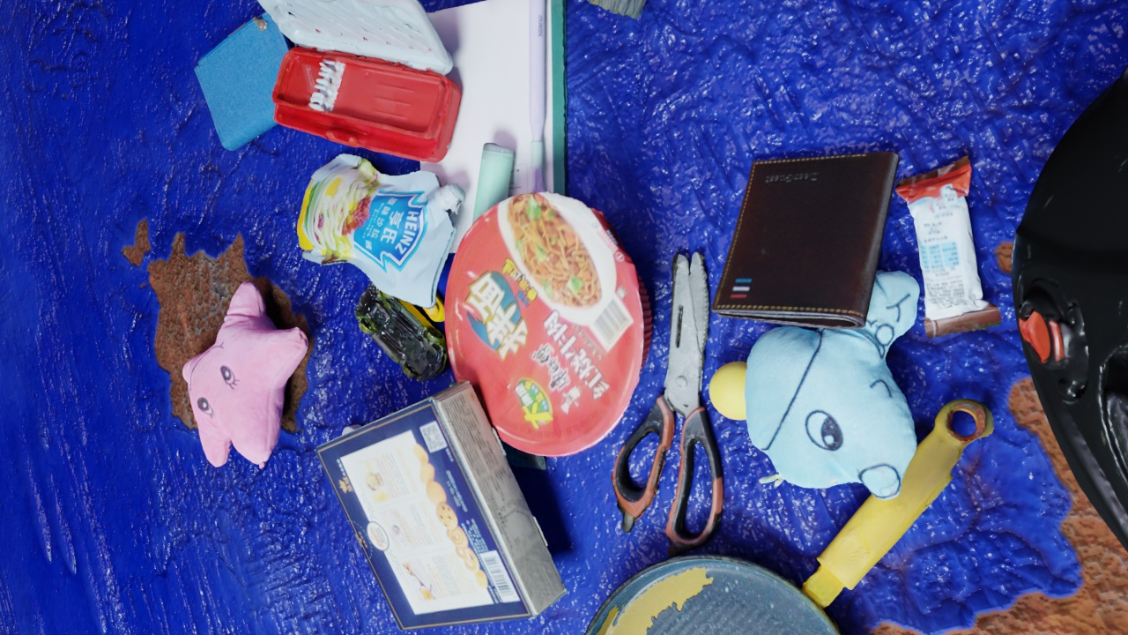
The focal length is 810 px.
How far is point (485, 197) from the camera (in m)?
0.657
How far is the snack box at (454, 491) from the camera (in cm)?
65.9
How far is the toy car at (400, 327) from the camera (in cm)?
72.4
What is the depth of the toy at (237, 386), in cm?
80.6
